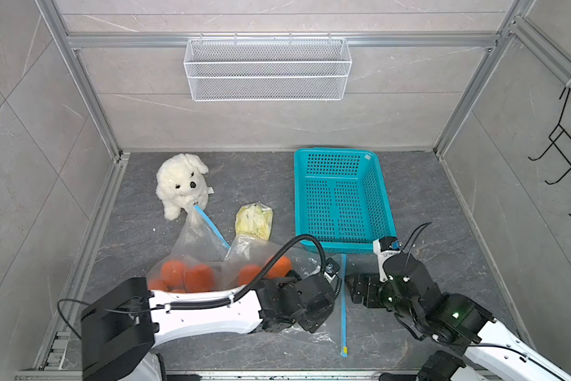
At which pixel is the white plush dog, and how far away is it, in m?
(182, 184), 0.916 m
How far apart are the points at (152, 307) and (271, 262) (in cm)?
21.2
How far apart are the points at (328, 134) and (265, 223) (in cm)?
43.4
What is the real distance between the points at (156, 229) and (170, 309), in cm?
60.1
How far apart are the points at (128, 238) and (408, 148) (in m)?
1.013
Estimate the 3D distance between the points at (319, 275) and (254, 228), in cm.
39.0
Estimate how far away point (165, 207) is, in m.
1.029
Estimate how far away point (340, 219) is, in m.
1.038
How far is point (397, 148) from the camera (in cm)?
126.5
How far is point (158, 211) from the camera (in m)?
1.067
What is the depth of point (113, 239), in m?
1.009
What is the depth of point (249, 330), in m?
0.539
